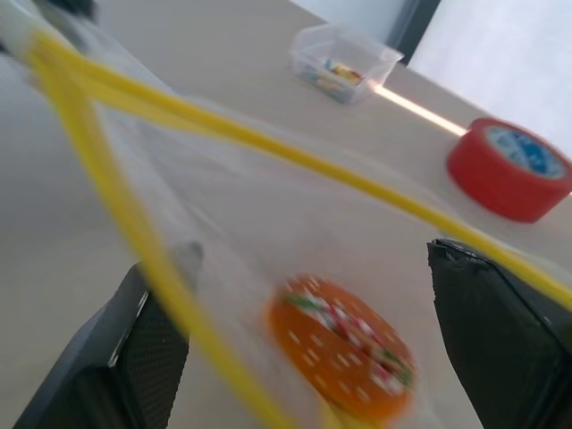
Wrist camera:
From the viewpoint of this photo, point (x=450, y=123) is 44.9 centimetres away.
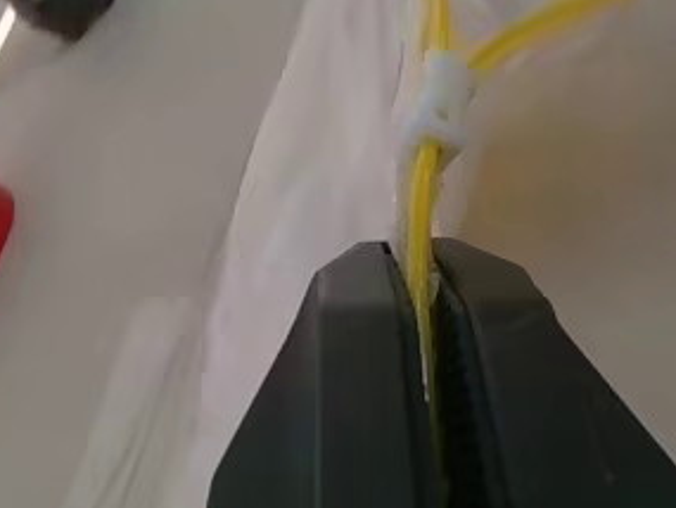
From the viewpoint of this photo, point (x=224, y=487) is 6.6 centimetres away.
